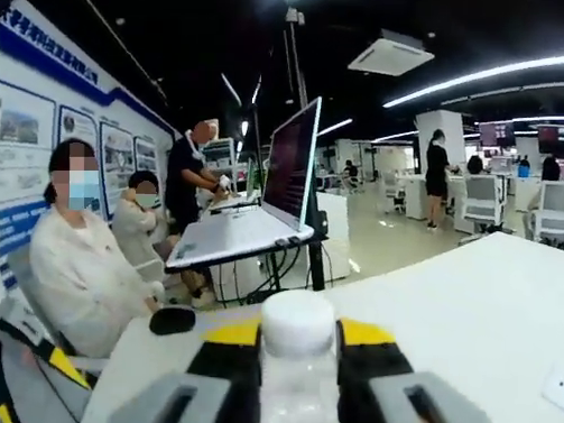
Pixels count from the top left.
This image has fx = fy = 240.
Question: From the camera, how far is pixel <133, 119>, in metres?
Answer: 2.920 metres

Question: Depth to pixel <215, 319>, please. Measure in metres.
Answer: 0.413 metres

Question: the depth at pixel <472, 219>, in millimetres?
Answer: 2079 millimetres

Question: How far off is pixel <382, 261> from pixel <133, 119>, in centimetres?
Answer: 397.3 centimetres

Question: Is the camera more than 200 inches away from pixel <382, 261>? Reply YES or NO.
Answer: NO

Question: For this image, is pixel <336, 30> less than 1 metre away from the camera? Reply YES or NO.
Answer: NO

